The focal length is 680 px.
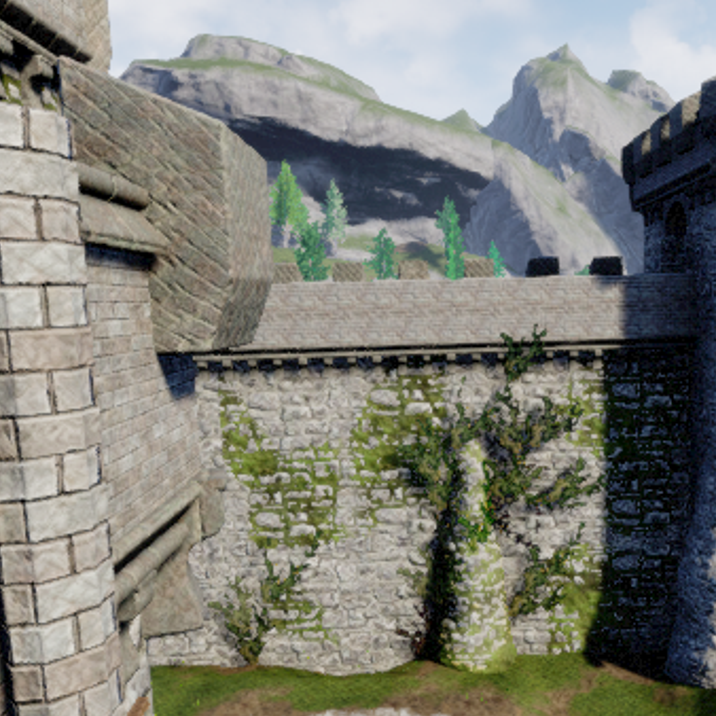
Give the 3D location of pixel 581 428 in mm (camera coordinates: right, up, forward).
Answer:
(9464, -3003, 27133)

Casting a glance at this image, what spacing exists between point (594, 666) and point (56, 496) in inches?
1114

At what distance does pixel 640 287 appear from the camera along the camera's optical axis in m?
25.9

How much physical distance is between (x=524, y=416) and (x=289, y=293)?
10732 mm

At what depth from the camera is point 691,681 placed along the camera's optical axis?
24395mm

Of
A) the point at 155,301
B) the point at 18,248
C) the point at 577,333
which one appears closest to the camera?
the point at 18,248

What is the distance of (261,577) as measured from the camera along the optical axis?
29.2 metres

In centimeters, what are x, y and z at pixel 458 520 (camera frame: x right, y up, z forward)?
(424, -662, 2695)

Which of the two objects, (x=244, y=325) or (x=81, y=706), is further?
(x=244, y=325)

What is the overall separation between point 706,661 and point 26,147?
2819cm

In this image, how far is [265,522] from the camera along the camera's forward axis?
29012 mm

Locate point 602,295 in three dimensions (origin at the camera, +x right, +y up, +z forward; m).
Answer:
(9.95, 2.48, 26.13)

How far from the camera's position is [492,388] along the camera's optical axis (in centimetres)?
2744

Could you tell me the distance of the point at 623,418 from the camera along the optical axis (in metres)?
26.9

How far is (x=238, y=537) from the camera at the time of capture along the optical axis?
2920 cm

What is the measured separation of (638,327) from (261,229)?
2303 centimetres

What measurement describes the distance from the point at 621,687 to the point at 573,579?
4556 mm

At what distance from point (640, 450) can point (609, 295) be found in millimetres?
6685

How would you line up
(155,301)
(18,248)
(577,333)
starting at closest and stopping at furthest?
(18,248), (155,301), (577,333)

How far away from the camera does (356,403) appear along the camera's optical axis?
92.4 feet

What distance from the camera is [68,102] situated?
5.69 metres

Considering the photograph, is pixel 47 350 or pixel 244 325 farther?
pixel 244 325

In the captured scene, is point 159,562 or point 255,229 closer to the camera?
point 159,562
